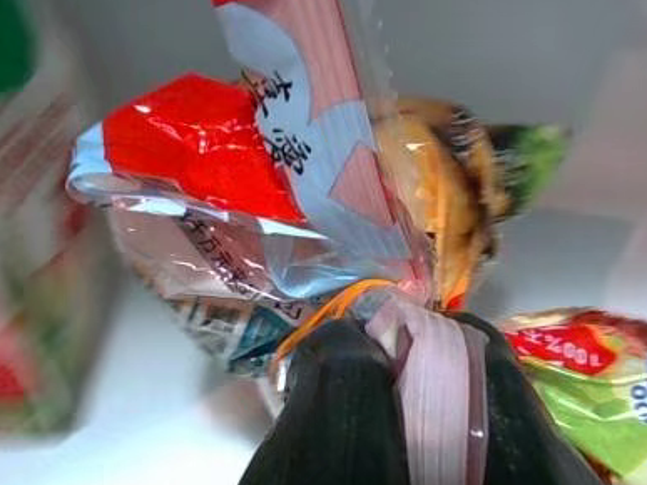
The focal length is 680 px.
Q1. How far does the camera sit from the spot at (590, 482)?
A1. 0.063 m

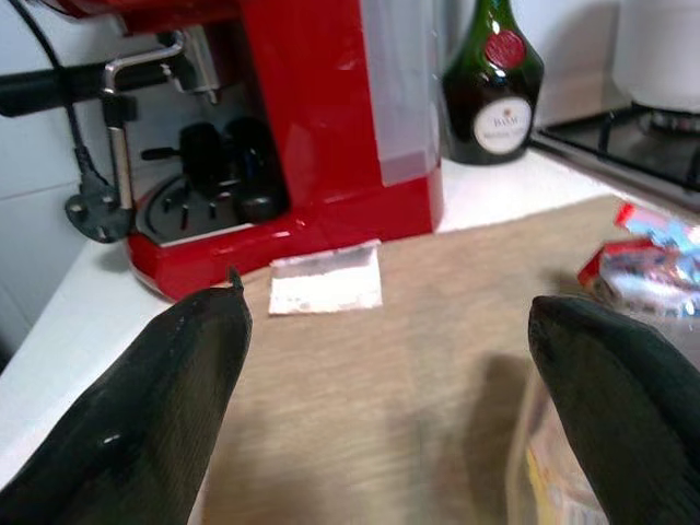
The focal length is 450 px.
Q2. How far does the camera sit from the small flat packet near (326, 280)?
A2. 0.300 m

